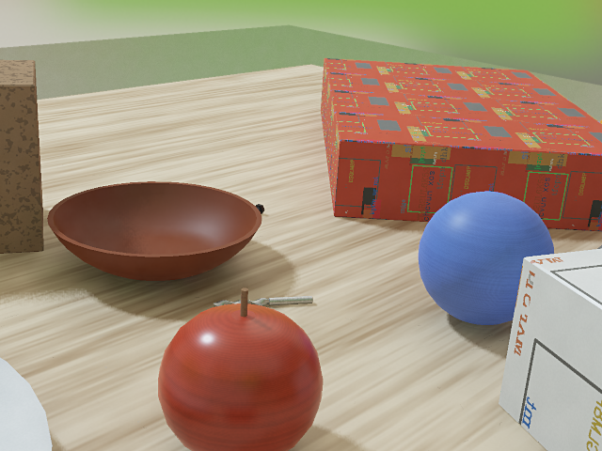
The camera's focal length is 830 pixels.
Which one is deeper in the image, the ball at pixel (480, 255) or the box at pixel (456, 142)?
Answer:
The box.
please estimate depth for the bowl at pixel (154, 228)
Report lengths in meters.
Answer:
0.498 m.
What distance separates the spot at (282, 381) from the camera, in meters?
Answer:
0.280 m.
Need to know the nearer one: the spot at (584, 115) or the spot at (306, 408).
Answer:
The spot at (306, 408).
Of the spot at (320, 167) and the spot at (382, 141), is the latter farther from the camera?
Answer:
No.
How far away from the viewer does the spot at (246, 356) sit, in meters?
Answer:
0.279 m.
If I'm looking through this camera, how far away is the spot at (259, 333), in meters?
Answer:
0.286 m.
